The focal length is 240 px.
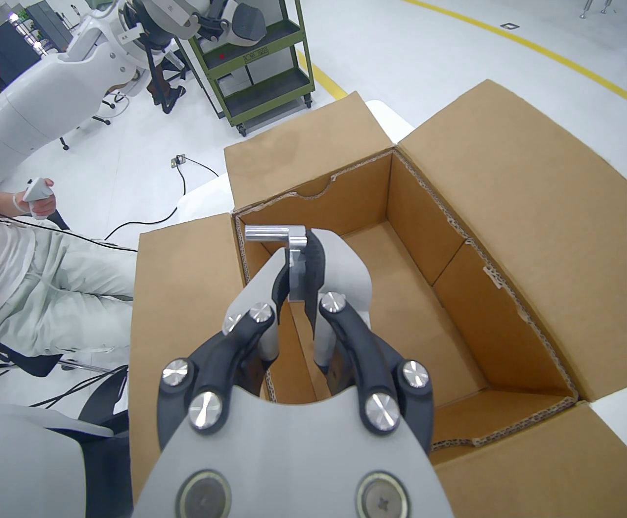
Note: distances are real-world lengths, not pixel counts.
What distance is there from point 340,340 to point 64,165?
3.252 meters

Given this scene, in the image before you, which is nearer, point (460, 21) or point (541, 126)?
point (541, 126)

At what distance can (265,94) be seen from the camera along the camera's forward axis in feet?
5.066

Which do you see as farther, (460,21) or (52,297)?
(460,21)

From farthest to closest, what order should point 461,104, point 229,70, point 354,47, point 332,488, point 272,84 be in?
point 354,47 > point 272,84 > point 229,70 > point 461,104 > point 332,488

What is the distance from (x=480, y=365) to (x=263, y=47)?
169.1 centimetres

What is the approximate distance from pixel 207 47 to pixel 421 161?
180.6 cm

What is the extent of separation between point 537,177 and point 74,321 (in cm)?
101.2

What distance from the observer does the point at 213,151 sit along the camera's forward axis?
1622 millimetres

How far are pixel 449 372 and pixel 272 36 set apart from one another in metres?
1.790

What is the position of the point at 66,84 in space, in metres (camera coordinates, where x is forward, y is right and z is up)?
(0.265, -0.298, 0.215)

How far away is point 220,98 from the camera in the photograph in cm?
142.9

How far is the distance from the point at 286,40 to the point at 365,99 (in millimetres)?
606

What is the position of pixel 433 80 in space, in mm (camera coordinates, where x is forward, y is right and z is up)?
(1455, 884, 1159)

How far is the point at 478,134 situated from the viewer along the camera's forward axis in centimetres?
22.8

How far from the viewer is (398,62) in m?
1.624

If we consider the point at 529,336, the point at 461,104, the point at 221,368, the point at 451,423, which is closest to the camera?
the point at 221,368

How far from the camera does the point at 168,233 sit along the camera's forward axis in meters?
0.295

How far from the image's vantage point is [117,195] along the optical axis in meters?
1.659

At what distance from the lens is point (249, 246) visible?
1.011ft

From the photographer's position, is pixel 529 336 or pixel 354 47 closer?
pixel 529 336

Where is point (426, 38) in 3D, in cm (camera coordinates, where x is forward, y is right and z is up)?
(169.4, 100.8, 172.1)

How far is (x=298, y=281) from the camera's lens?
0.398 ft
